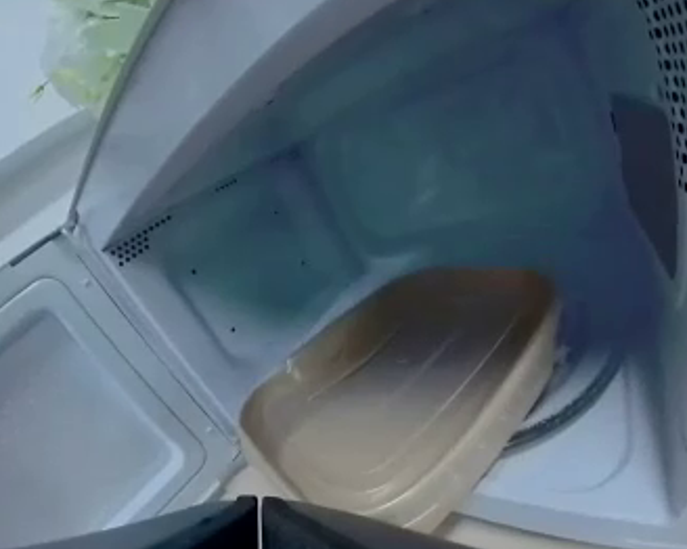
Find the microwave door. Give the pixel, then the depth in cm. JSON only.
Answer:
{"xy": [5, 436], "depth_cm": 11.5}

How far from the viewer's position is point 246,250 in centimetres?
29.3

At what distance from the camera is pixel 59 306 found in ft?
0.509

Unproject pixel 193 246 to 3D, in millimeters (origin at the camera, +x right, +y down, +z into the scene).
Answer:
(-121, -27, 243)

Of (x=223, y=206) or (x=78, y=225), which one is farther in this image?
(x=223, y=206)

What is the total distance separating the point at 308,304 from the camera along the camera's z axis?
1.153 feet

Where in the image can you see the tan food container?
[422,394]

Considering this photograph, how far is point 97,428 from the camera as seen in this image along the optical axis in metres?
0.167

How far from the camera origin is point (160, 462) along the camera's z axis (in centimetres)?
19.6

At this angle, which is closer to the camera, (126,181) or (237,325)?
(126,181)

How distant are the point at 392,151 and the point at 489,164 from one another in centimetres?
9.7

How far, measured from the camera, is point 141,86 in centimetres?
8.7

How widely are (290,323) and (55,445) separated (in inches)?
9.56

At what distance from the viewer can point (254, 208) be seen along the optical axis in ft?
1.016

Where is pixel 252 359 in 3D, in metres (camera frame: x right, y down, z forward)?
(-0.081, 0.076, 0.269)

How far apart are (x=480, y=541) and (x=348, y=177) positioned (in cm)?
36.0

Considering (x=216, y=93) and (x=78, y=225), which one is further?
(x=78, y=225)

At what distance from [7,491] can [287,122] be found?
38.6 cm

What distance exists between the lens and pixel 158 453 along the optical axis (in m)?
0.196
